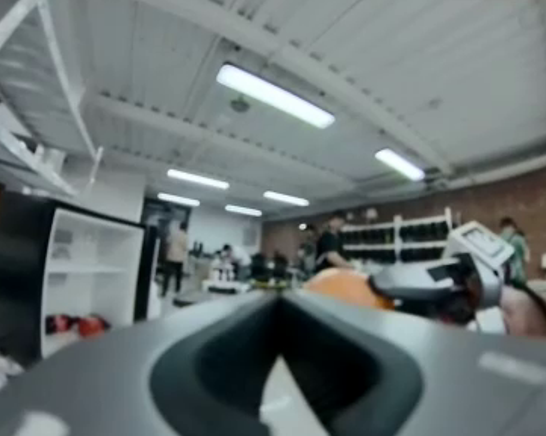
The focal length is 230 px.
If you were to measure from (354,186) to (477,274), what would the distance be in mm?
4865

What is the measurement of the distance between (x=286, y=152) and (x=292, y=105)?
1894mm

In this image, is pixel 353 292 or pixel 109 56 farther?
pixel 109 56

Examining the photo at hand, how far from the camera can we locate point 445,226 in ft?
11.040

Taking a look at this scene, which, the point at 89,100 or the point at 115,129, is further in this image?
the point at 115,129

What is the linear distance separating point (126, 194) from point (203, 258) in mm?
2390

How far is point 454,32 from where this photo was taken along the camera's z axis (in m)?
1.148

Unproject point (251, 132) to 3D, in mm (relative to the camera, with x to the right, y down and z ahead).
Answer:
(-322, -1268, 3210)

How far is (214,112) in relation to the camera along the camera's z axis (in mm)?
2736

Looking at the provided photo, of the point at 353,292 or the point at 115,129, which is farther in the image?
the point at 115,129

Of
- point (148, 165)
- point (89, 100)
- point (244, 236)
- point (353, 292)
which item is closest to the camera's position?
point (353, 292)

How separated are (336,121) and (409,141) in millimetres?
1043

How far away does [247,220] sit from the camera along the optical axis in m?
5.760

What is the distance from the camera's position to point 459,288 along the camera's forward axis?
19.4 cm

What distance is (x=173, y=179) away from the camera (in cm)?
478.3

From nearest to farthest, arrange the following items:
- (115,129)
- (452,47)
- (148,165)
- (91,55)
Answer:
1. (452,47)
2. (91,55)
3. (115,129)
4. (148,165)

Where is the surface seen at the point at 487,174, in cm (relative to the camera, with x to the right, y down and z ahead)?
(376.0, -60.0, 303.7)

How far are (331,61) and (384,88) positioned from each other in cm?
70.1

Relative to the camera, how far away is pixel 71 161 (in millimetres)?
3950

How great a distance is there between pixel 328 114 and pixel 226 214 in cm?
395.5

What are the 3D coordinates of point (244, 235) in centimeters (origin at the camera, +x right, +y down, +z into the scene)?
(-71.6, 44.4, 570.5)

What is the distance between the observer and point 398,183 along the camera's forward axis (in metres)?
4.216

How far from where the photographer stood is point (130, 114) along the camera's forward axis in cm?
259.8
